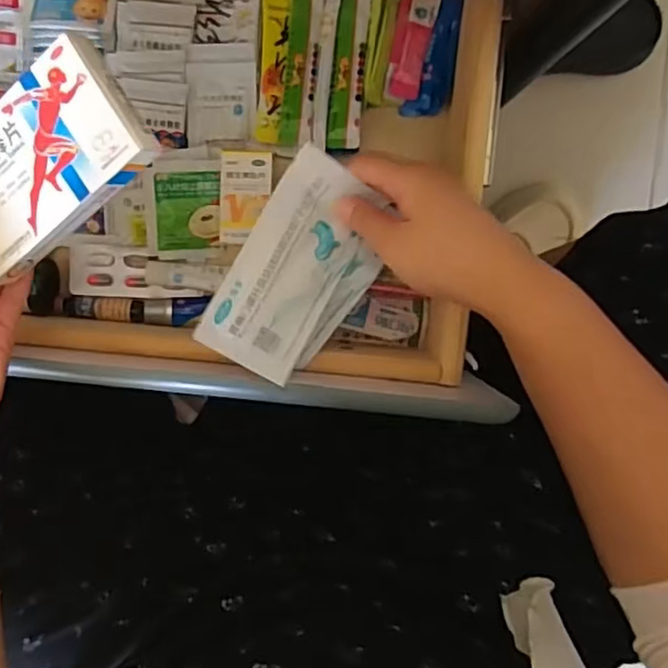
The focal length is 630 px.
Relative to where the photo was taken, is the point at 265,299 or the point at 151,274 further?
the point at 151,274

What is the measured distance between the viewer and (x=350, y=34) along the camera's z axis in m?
0.448

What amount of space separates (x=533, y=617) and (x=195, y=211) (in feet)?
1.124

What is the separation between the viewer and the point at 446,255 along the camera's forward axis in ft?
1.128

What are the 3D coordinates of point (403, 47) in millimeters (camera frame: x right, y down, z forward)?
(45, -206, 451)

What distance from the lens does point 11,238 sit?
1.052 ft

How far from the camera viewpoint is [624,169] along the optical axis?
817mm

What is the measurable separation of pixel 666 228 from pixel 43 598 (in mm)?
481

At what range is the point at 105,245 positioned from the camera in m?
0.462

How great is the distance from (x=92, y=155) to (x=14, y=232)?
67 mm

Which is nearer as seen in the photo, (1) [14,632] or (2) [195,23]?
(1) [14,632]

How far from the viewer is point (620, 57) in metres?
0.782

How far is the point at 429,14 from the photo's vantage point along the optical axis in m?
0.454

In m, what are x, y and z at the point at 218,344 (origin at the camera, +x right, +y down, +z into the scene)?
(-0.071, 0.005, 0.361)

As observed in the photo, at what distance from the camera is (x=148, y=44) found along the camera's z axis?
1.448ft

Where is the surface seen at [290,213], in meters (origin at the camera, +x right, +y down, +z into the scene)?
(-0.029, -0.072, 0.368)

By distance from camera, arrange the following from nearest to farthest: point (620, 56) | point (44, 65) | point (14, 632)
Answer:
point (44, 65), point (14, 632), point (620, 56)

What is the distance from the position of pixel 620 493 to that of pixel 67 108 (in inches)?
13.05

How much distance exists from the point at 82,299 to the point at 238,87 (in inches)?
7.85

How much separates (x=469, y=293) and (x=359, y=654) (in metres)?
0.219

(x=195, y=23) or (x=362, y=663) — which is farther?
(x=195, y=23)

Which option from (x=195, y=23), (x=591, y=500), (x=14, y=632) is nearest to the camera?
(x=591, y=500)

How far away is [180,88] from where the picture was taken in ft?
1.451
